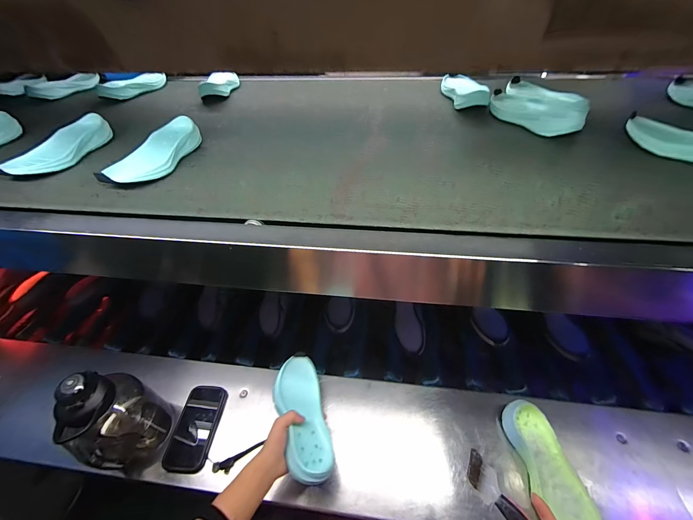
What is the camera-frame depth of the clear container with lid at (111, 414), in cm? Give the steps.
Edges: (54, 418), (172, 418)
True size parallel to the image plane ≈ 21.6 cm
Apparent size = 172 − 54 = 118 px
Focal length ≈ 290 px
Distance = focal length × true size / apparent size = 290 × 21.6 / 118 = 53.1 cm
